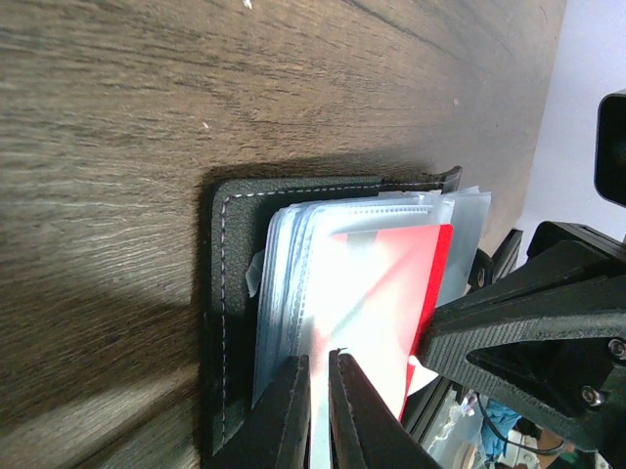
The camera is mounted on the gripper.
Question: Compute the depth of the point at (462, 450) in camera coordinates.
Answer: Close to 57.6 centimetres.

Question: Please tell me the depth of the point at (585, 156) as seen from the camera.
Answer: About 59.2 centimetres from the camera.

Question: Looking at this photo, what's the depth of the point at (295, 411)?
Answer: Close to 6.7 centimetres.

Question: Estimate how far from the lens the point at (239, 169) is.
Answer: It's about 7.9 centimetres away.

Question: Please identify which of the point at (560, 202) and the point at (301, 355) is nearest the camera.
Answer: The point at (301, 355).

